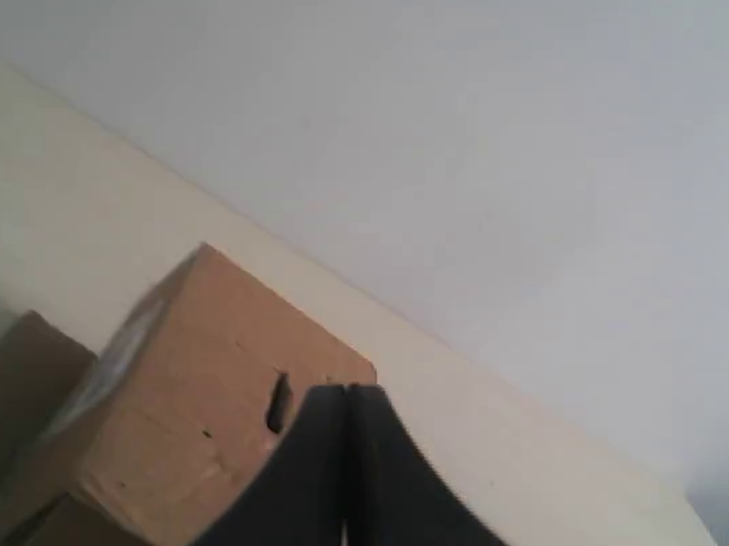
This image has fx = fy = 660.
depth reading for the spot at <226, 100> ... 61.8 cm
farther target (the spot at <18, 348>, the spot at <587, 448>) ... the spot at <587, 448>
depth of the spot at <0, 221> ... 43.2 cm
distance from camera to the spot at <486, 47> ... 62.0 cm
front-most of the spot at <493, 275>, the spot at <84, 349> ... the spot at <84, 349>
